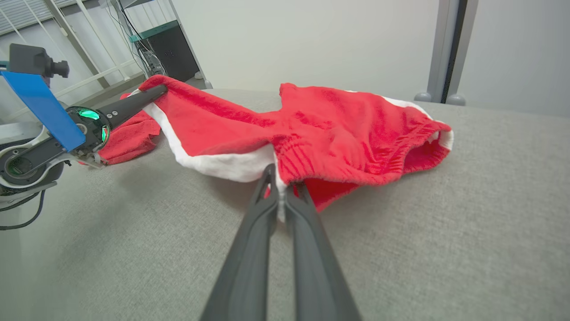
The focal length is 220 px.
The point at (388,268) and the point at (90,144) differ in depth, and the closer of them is the point at (388,268).
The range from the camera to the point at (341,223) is 174 mm.
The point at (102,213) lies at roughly 269 mm from the camera.
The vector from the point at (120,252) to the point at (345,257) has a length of 220 mm.
